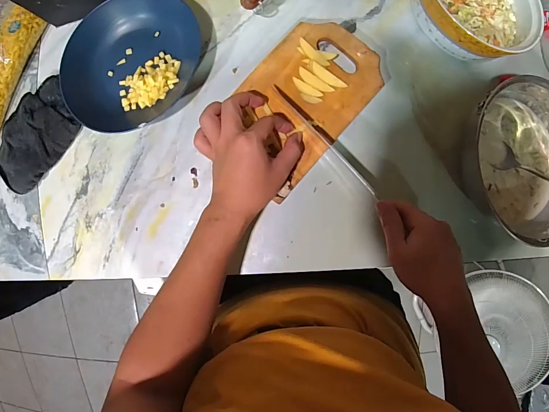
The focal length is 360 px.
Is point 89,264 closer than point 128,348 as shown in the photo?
No

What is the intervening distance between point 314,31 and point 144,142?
10.33 inches

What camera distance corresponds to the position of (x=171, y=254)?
1.492 ft

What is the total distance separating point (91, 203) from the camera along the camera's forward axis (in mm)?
454

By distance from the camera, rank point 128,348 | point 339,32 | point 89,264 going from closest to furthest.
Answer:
1. point 128,348
2. point 339,32
3. point 89,264

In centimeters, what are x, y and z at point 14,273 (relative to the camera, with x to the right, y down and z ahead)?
(-43.3, 9.7, 46.8)

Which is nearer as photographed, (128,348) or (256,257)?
(128,348)

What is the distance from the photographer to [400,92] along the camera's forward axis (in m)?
0.432

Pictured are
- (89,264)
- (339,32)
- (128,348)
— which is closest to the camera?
(128,348)

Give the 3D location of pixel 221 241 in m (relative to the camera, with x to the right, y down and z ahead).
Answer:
(-0.054, 0.036, 0.362)

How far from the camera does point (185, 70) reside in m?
0.410

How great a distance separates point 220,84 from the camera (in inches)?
17.26

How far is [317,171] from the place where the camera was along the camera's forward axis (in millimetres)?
438

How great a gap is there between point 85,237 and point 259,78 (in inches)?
12.68

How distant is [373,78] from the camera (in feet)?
1.369

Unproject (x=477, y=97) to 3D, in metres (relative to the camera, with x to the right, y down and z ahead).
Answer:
(0.282, -0.162, 0.429)

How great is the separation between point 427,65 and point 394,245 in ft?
0.851

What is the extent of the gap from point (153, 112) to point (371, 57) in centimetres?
28.5

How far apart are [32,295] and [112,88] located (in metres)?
1.073

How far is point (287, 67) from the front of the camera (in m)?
0.416

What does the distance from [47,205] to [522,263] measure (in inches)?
67.70

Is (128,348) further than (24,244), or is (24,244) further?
(24,244)

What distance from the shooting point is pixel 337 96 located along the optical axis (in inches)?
16.54
